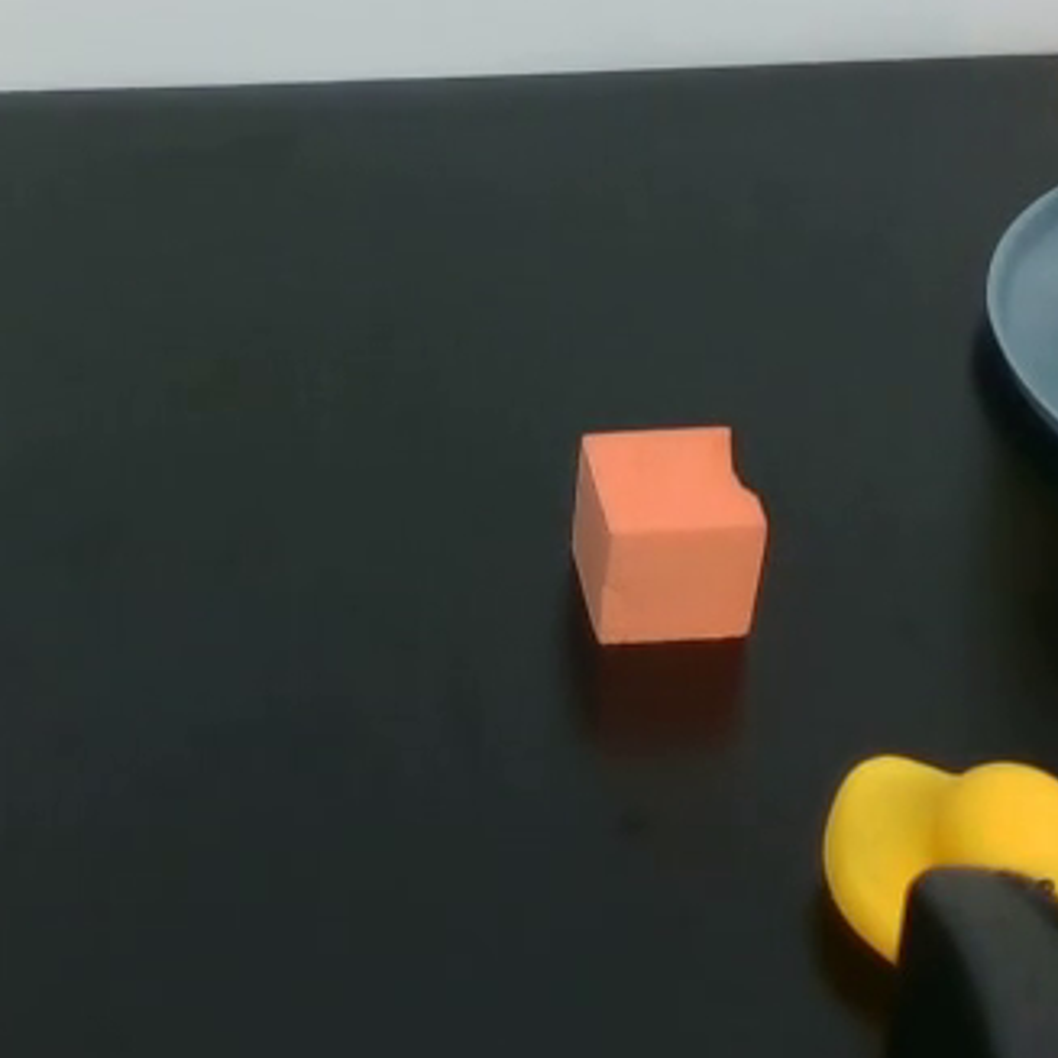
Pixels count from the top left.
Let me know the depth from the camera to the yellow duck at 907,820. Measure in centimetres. The yellow duck at 907,820 sits about 39.4 cm away.
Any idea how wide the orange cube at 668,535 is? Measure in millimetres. Something like 45 mm.
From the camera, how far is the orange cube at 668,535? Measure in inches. Approximately 17.5 in.
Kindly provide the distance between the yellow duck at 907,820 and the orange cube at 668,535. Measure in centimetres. I'd say 8.4 cm.
